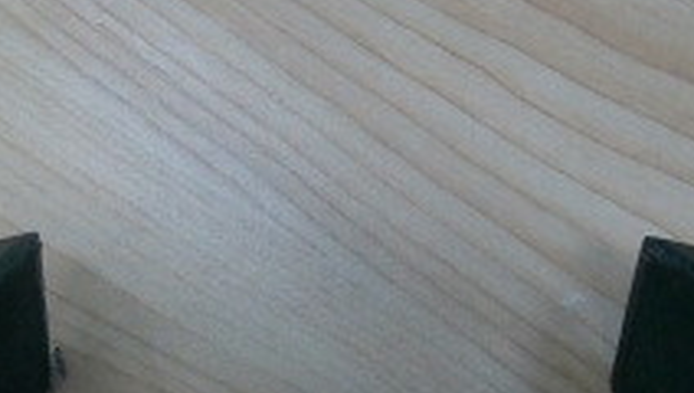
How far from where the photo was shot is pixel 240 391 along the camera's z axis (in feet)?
0.319

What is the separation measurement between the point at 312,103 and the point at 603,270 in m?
0.054

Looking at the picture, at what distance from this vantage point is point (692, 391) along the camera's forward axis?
0.080 metres

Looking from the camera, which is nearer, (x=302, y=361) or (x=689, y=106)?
(x=302, y=361)

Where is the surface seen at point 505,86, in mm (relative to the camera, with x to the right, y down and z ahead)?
(27, -19, 131)

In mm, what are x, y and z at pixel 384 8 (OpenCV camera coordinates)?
(7, -35, 139)

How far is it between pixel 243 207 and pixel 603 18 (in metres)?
0.079

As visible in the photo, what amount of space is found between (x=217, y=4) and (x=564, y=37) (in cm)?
6.5

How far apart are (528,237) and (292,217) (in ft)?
0.122

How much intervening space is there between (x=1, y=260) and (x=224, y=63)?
6.2 cm

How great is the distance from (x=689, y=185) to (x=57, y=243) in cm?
10.2

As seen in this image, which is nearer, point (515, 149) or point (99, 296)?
point (99, 296)

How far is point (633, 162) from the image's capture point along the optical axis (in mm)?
125

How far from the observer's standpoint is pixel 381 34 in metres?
0.135

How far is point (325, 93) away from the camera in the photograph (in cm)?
12.6

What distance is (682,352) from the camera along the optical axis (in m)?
0.082

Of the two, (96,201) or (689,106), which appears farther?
(689,106)

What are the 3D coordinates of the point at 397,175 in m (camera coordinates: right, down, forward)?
(0.008, -0.003, 0.119)

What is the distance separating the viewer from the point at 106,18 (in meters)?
0.131

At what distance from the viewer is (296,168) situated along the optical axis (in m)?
0.118

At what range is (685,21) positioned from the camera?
0.472 feet
